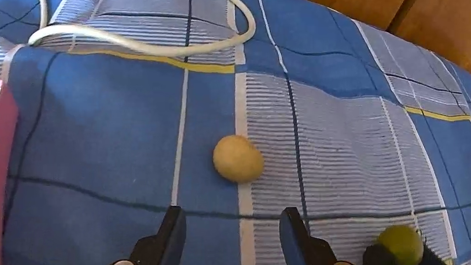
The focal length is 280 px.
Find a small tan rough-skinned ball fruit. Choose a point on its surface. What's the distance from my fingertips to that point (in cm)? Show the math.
Where the fingertips would meet: at (230, 213), depth ≈ 13.1 cm
Small tan rough-skinned ball fruit: at (237, 160), depth ≈ 15.1 cm
Forward = object depth − fingertip depth = 15.1 − 13.1 = 2.0 cm
Right of the fingertips ≈ 0.4 cm
Down from the fingertips ≈ -2.4 cm
Distance = √(forward² + right² + down²) = √(2.0² + 0.4² + (-2.4)²) = 3.1 cm
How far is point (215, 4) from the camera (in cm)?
24.5
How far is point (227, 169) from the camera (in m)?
0.15
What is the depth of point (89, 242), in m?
0.12
